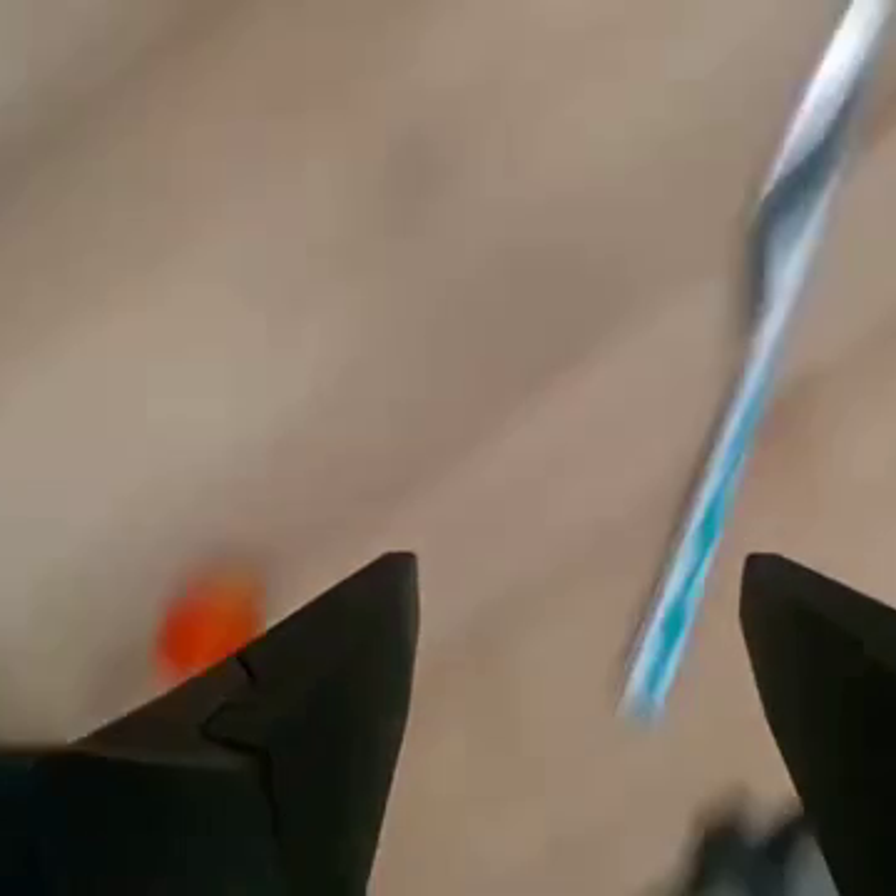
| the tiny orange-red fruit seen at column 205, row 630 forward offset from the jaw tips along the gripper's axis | 0.109 metres |
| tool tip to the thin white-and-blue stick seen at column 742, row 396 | 0.155 metres |
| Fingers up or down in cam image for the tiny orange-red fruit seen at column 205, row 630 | down |
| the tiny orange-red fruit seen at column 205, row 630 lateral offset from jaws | left by 0.101 metres |
